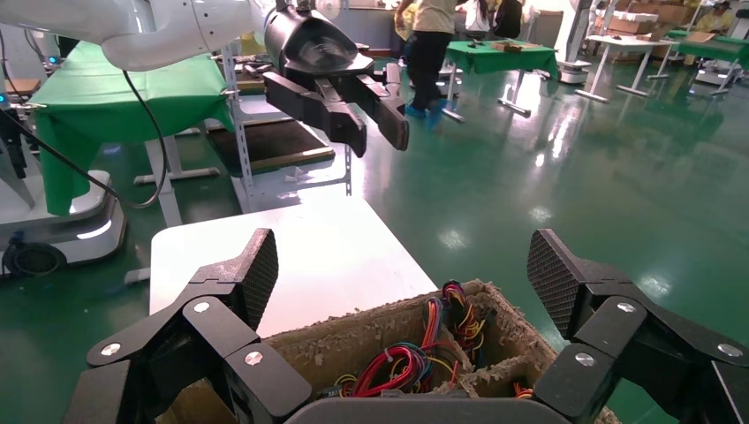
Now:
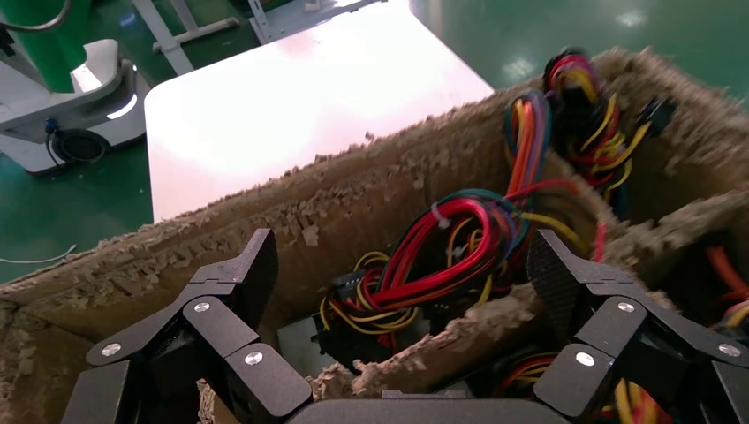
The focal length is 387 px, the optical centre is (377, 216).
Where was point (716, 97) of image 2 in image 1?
[514, 311]
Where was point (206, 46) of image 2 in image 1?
[184, 187]
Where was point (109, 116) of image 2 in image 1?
[78, 235]
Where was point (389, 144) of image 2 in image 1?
[367, 314]
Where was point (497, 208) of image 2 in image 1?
[417, 353]
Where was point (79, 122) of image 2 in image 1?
[46, 237]
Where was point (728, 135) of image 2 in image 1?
[518, 328]
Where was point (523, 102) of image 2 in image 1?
[431, 302]
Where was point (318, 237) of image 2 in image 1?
[322, 360]
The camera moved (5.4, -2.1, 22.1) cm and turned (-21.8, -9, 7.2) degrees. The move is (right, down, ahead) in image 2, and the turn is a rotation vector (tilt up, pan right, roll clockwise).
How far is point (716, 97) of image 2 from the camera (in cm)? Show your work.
Match in image 1: (514, 311)
Lens distortion: small
Corrected for the turn = (514, 311) rotated by (21.8, 9, -7.2) degrees = (588, 140)
Disparity in x = 588 − 716 = -128 px
Pixels from centre = 588 − 377 = 211 px
Depth = (focal length × move right − pixels from centre × move ahead) / disparity = (387 × 5.4 − 211 × 22.1) / (-128) = (2089.8 − 4663.1) / (-128) = -2573.3 / (-128) = 20.1 cm
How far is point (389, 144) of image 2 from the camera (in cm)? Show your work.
Match in image 1: (367, 314)
Lens distortion: small
Corrected for the turn = (367, 314) rotated by (21.8, 9, -7.2) degrees = (431, 161)
Disparity in x = 431 − 389 = 42 px
Pixels from centre = 431 − 377 = 54 px
Depth = (focal length × move right − pixels from centre × move ahead) / disparity = (387 × 5.4 − 54 × 22.1) / 42 = (2089.8 − 1193.4) / 42 = 896.4 / 42 = 21.3 cm
